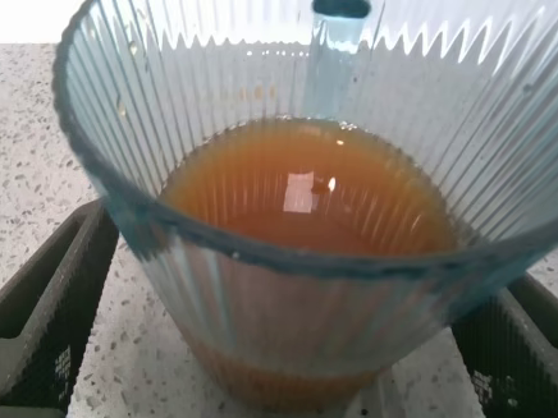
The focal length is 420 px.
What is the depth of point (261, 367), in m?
0.083
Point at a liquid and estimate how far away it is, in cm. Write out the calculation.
Position in the image: (301, 184)
Endpoints: (180, 167), (443, 203)
Span in pixels = √((443 - 180)² + (203 - 167)²) = 265 px
True span ≈ 7.2 cm
Depth = focal length · true span / span in pixels = 420 · 7.2 / 265 = 11.4 cm
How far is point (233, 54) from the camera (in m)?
0.115
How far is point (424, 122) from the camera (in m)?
0.111
